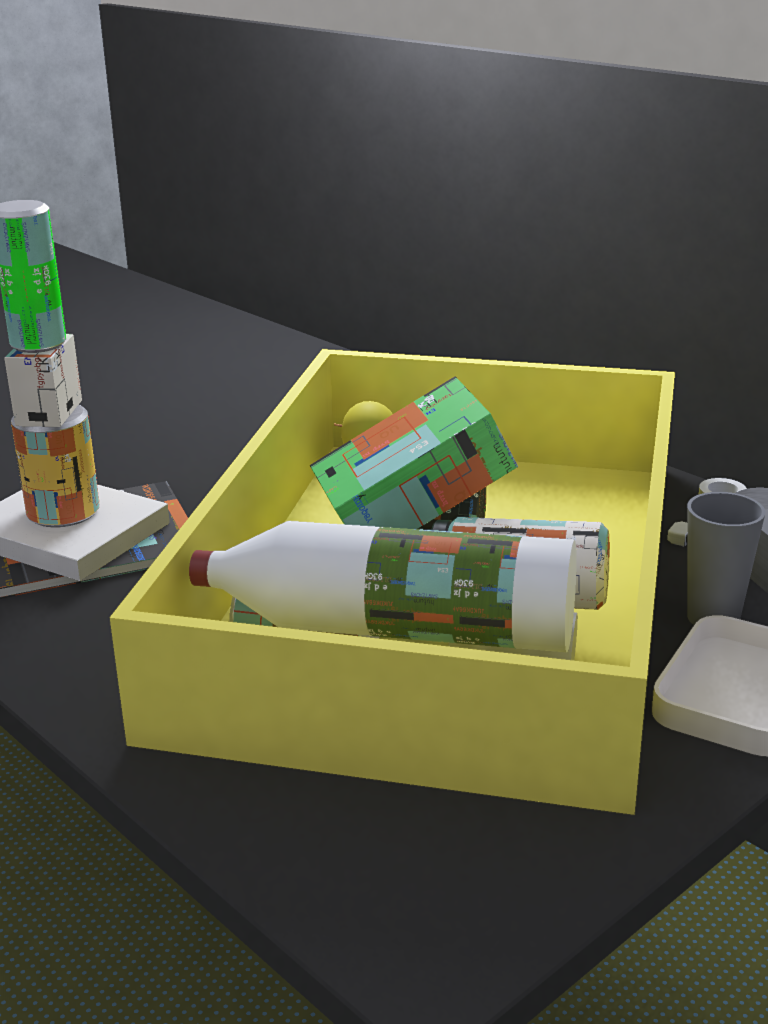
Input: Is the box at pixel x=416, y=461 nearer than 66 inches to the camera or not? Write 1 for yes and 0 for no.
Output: 1
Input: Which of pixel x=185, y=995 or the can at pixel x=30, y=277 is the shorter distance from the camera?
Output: That would be the can at pixel x=30, y=277.
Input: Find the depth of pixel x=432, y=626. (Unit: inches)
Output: Around 39.2 inches.
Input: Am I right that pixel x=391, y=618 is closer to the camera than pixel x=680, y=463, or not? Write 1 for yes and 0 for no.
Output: 1
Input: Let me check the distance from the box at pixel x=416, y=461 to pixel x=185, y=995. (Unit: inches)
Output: They're about 34.8 inches apart.
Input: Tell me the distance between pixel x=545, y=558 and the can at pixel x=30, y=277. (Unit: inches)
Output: Somewhere around 21.8 inches.
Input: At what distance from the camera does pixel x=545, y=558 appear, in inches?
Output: Roughly 38.5 inches.
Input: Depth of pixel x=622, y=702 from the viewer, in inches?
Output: Around 35.6 inches.
